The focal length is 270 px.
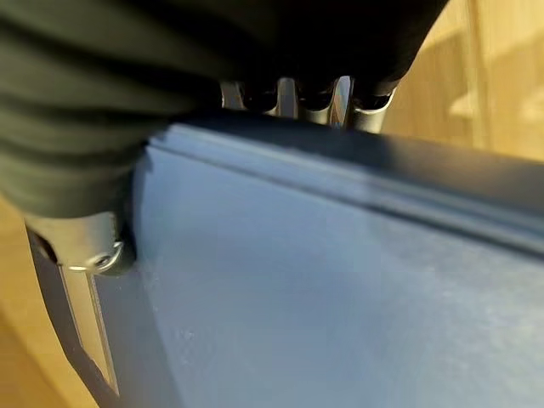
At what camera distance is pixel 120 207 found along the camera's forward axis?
75 millimetres

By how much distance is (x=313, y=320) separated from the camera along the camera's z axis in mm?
59

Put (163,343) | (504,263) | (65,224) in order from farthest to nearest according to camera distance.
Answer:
1. (163,343)
2. (65,224)
3. (504,263)

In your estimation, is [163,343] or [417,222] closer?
[417,222]

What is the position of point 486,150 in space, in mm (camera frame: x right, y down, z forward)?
(395, -115, 462)

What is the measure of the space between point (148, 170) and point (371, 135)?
0.181 ft

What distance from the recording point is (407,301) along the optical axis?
5.0 centimetres

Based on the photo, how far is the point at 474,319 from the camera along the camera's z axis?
0.144ft

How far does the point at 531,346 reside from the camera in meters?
0.04

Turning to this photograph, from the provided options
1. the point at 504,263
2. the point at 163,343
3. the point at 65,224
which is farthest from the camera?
the point at 163,343

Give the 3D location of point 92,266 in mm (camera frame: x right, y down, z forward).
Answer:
(-49, 15, 78)

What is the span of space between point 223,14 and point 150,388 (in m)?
0.13

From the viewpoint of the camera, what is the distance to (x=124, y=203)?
0.252 ft

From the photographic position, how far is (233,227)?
0.06m

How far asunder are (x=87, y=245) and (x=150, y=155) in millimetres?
31

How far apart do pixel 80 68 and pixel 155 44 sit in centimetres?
1.4

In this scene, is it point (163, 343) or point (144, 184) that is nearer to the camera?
point (144, 184)

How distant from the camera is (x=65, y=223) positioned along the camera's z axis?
0.222 ft

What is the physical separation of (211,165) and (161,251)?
3.4cm

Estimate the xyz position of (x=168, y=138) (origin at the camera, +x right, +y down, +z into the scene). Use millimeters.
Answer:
(-21, -18, 64)

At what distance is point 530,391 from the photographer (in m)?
0.04

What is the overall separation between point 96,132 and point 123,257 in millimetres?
42
